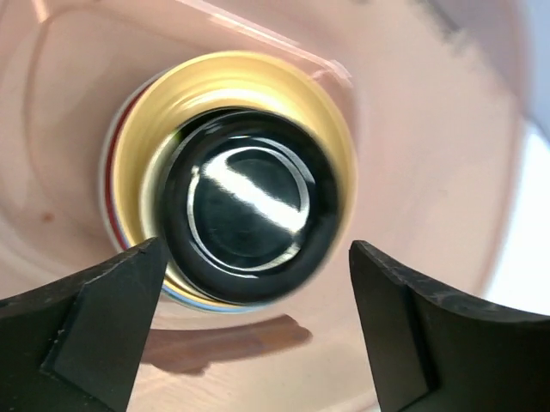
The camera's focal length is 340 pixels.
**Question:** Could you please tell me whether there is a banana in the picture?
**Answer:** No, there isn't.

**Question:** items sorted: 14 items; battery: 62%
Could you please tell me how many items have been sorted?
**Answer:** 14 items have been sorted.

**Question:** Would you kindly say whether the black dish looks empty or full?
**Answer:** It looks empty.

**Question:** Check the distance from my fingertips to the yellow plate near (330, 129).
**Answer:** 17.9 cm.

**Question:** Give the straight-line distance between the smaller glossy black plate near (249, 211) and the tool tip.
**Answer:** 10.6 cm.

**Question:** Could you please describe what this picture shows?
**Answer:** A glossy black dish sits inside a yellow one, stacked with others in a pale pinkish container, with two dark gripper fingers in the foreground.

